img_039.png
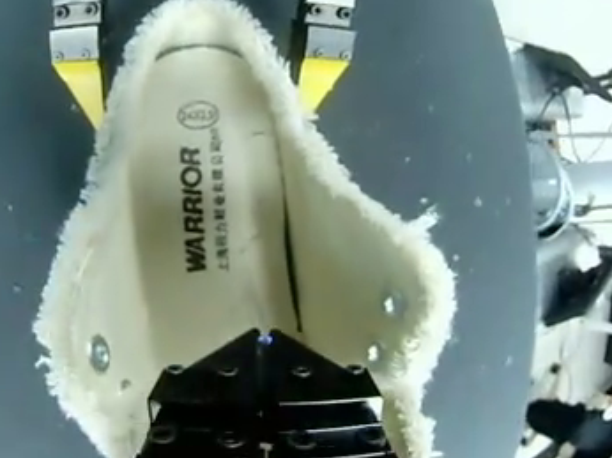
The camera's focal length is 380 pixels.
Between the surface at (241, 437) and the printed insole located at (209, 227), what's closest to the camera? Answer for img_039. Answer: surface at (241, 437)
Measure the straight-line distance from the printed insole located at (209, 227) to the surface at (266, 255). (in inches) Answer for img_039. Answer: 1.0
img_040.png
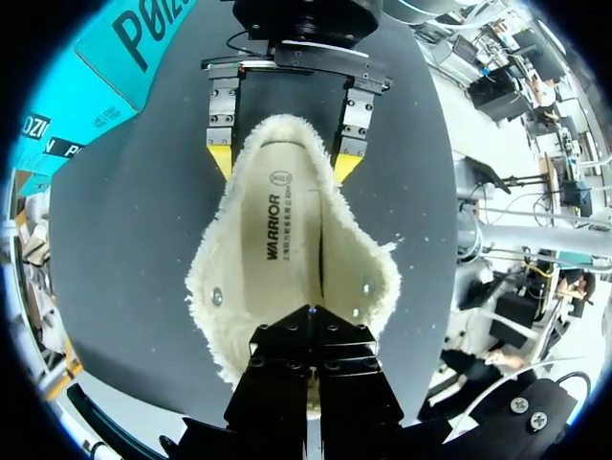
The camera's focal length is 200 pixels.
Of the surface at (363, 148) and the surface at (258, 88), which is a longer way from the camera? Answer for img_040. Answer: surface at (258, 88)
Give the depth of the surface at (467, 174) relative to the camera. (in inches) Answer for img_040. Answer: 29.9
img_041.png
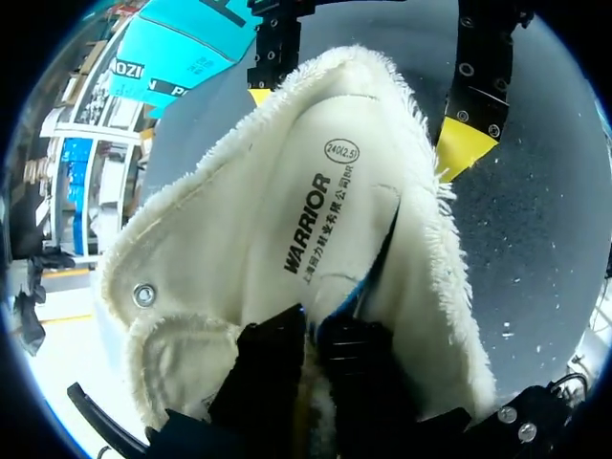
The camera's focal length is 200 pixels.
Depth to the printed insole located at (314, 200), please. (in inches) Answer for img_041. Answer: 3.6
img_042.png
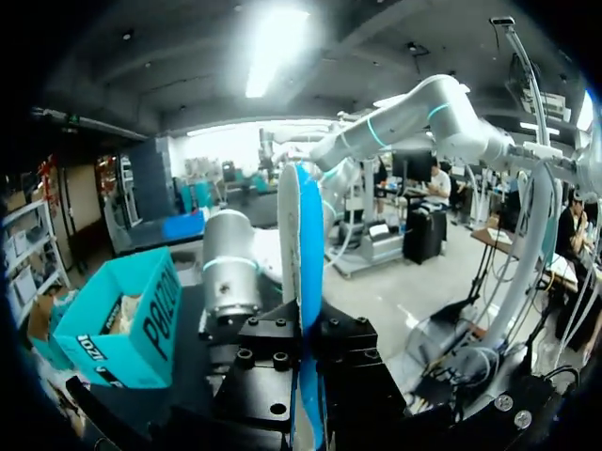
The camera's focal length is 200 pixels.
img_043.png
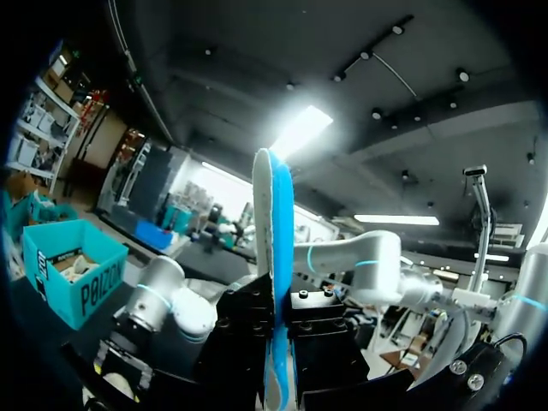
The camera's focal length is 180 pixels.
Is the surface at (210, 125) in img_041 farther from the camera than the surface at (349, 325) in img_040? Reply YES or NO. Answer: YES
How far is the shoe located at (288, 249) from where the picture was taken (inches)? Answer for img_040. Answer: 6.2
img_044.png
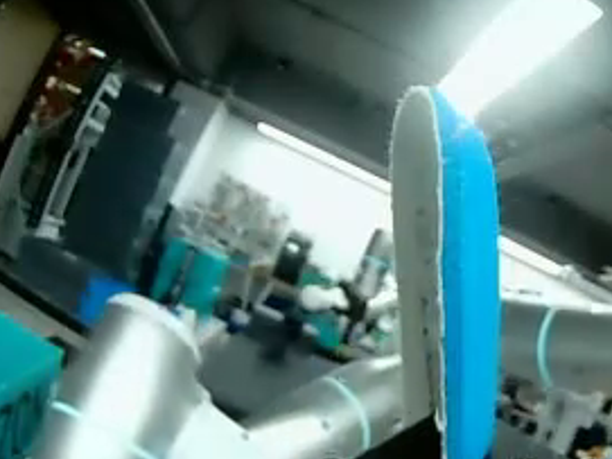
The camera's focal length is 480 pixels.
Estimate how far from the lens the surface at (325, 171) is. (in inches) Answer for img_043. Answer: 137.5
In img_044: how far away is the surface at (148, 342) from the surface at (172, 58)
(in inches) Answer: 192.0
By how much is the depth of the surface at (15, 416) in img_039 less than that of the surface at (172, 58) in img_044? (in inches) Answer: 179.0
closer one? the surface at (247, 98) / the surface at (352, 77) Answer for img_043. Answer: surface at (352, 77)
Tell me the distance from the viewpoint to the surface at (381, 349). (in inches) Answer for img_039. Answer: 4.0
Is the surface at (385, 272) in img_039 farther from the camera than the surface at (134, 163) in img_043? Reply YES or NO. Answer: NO
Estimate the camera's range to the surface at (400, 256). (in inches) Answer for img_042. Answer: 79.6
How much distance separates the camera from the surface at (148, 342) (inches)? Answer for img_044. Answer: 14.8
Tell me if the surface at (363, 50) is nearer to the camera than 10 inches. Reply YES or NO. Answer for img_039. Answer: YES
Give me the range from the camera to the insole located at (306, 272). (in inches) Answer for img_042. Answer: 3.4
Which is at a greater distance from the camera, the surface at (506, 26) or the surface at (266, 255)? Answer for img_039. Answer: surface at (506, 26)
